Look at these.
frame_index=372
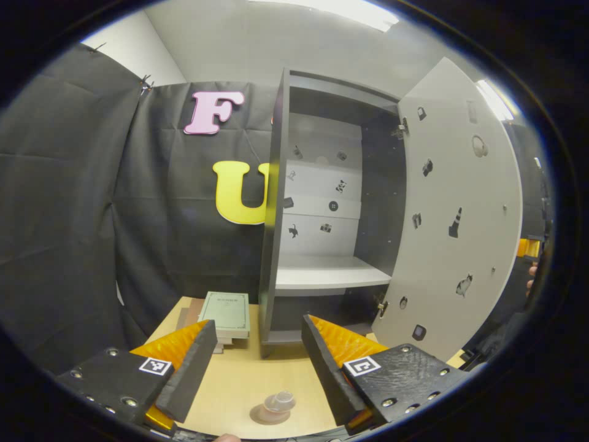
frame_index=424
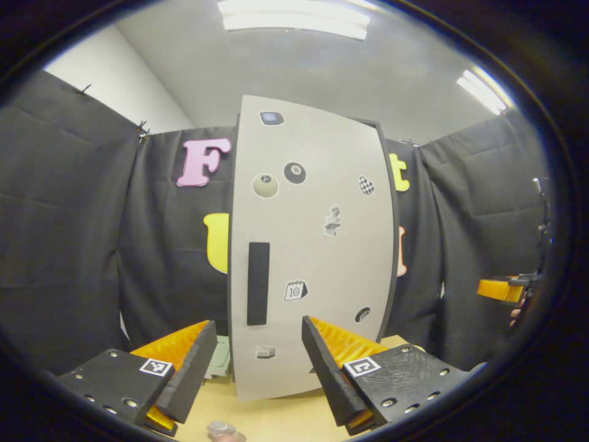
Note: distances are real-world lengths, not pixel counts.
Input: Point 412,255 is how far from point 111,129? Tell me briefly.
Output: Straight line: 190.4 centimetres.
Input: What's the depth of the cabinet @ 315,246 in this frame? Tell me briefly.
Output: The depth is 43.7 centimetres.
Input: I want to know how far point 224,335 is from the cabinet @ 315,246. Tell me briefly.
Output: roughly 80.8 centimetres
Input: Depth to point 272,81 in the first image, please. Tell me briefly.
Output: The depth is 97.4 centimetres.
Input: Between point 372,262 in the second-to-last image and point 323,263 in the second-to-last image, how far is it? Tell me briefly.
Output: I get 18.8 centimetres.
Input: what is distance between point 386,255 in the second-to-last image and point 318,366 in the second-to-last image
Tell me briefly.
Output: My estimate is 58.4 centimetres.
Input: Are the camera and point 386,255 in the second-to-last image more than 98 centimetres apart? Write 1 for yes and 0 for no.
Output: 0
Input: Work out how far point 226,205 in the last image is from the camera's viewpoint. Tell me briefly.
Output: Depth: 96.7 centimetres.
